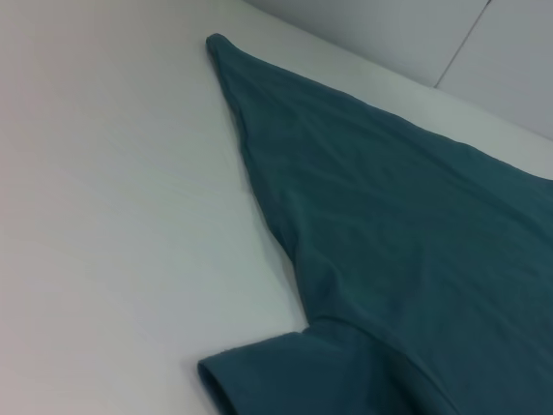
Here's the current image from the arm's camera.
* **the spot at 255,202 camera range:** 383 mm
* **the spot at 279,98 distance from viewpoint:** 580 mm
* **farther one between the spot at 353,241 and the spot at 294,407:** the spot at 353,241
